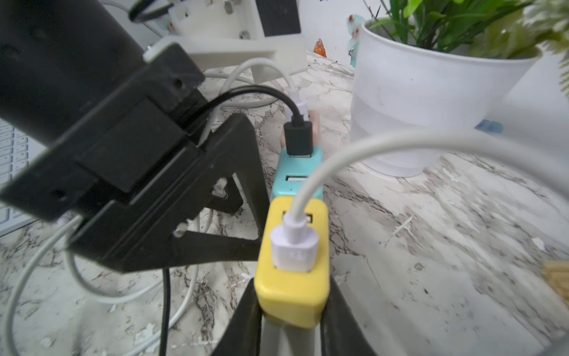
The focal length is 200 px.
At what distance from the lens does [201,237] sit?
0.083m

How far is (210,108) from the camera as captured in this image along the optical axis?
0.083m

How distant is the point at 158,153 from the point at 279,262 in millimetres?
54

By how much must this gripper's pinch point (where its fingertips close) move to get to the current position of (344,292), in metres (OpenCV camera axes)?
(0.041, 0.025, 0.045)

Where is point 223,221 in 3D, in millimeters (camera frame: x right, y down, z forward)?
(-54, 36, 173)

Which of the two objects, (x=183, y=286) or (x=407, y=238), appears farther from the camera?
(x=407, y=238)

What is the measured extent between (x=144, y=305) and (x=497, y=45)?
30.1cm

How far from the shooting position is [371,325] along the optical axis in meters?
0.128

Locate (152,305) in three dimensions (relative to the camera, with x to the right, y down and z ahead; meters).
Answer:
(-0.088, 0.079, 0.131)

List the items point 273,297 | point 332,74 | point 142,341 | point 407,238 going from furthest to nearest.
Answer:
point 332,74
point 407,238
point 142,341
point 273,297

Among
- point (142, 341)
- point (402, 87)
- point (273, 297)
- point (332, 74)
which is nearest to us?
point (273, 297)

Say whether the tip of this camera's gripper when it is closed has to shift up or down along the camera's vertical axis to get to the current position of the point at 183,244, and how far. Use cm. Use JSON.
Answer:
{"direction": "up", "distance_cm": 2.6}

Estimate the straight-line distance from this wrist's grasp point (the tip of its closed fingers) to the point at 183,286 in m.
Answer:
0.086

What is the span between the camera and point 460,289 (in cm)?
14.4

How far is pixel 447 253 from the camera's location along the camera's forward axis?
162 millimetres

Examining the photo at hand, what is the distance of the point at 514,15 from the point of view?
13.1 centimetres

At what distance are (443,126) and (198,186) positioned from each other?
7.15 inches

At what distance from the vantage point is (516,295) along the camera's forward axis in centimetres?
14.3

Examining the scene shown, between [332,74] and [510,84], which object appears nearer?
[510,84]

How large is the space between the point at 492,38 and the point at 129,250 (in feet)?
0.817

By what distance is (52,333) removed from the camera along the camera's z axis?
11.9cm

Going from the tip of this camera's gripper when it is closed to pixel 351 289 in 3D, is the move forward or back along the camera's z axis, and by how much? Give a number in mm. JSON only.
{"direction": "forward", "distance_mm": 46}

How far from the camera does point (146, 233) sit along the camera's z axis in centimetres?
6.7

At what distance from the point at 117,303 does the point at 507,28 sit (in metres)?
0.314

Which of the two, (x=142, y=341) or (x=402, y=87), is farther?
(x=402, y=87)

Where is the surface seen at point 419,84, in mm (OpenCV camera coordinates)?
(95, -61, 142)

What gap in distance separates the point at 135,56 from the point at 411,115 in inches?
6.89
